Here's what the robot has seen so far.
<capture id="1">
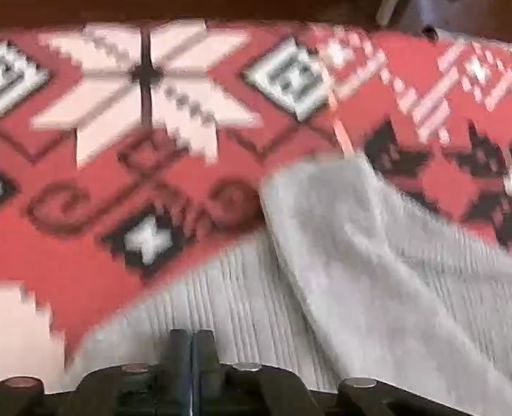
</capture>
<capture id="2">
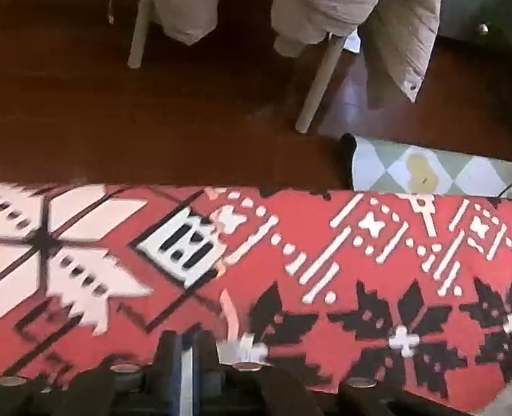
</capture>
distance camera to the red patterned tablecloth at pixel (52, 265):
21.3 cm
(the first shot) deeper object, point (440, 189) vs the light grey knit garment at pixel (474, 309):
Point (440, 189)
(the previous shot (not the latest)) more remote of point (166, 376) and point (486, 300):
Point (486, 300)
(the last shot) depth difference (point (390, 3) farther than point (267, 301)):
55.5 cm
